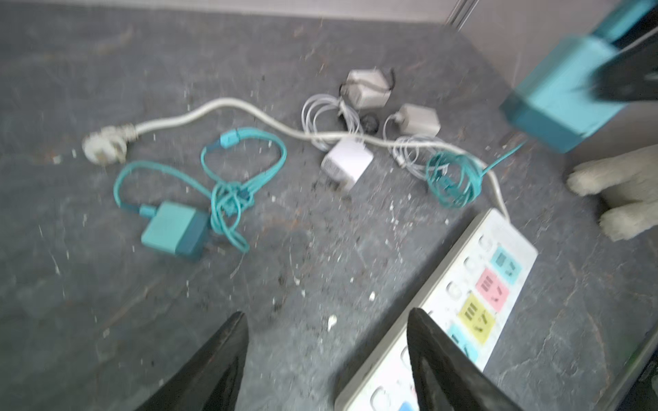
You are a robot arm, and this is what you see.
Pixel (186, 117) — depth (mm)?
293
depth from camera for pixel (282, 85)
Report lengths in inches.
14.5
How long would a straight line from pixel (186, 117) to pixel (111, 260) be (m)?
0.170
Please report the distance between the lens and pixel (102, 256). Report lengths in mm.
210
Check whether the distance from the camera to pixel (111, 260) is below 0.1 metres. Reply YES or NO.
NO
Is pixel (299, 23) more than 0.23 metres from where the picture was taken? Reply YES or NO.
YES
